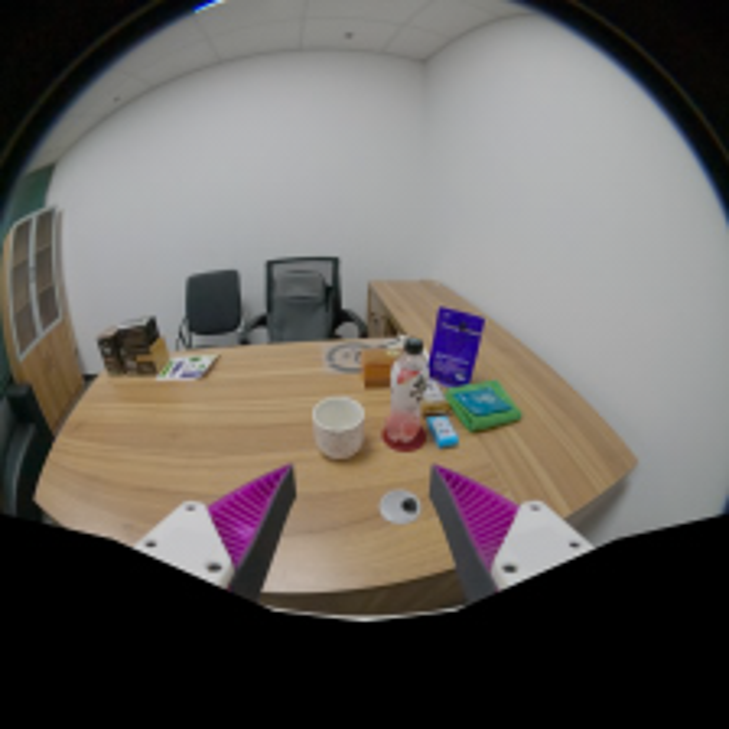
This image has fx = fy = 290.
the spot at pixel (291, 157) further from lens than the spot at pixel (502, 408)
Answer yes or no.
yes
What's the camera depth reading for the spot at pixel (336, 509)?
0.413 m
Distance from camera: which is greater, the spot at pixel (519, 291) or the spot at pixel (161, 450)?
the spot at pixel (519, 291)
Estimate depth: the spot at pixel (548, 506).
0.392 m
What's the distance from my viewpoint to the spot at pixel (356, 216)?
1.690 m
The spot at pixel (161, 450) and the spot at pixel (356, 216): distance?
1.720 m
